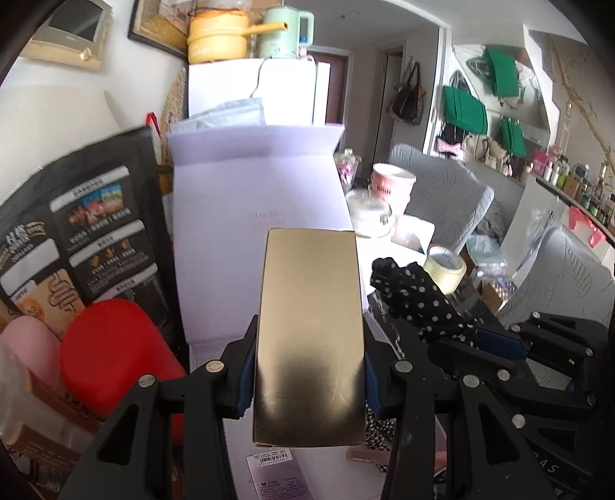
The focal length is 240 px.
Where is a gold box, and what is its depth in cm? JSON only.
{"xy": [310, 377], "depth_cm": 8.3}
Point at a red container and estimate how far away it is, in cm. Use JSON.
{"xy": [112, 344], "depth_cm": 11.6}
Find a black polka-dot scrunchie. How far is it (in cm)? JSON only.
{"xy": [408, 290], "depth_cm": 11.7}
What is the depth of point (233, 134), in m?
0.25
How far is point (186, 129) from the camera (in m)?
0.36
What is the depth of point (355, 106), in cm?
281.0
